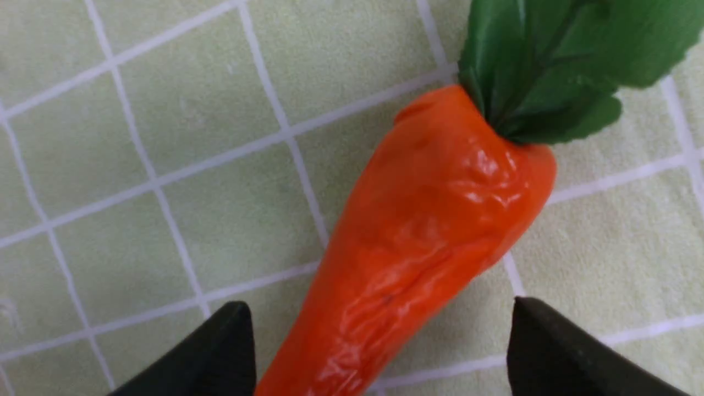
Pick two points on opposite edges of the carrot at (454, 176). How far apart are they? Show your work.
Actual span: about 3.6 cm
Opposite edges: (394, 122), (520, 235)
Span in the image = sqrt((520 - 394)^2 + (235 - 122)^2) = 169 px
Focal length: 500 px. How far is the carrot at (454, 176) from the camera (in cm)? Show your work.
Depth = focal length * actual span / span in the image = 500 * 3.6 / 169 = 10.7 cm
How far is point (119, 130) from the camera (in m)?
0.155
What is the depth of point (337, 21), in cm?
13.3
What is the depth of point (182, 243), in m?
0.157
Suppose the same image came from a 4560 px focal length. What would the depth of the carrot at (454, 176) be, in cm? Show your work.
Depth = focal length * actual span / span in the image = 4560 * 3.6 / 169 = 97.1 cm
